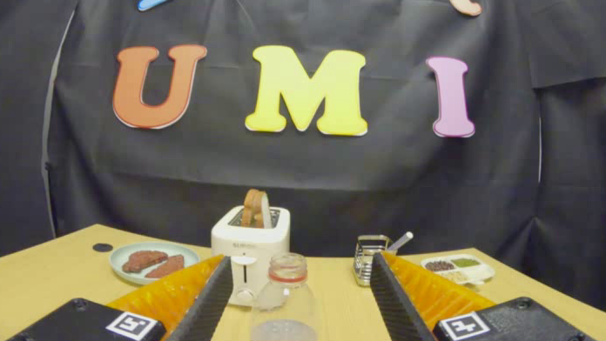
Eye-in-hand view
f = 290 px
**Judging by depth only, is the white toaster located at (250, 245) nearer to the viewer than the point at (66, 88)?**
Yes.

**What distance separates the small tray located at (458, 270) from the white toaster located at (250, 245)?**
47.3 centimetres.

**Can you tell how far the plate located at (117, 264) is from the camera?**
46.9 centimetres.

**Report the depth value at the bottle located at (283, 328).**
19.2 centimetres.

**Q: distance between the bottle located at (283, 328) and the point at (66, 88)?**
109.8 centimetres.

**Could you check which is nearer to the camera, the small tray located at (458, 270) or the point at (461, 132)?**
The small tray located at (458, 270).

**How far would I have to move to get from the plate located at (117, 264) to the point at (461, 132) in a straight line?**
98.9 centimetres.

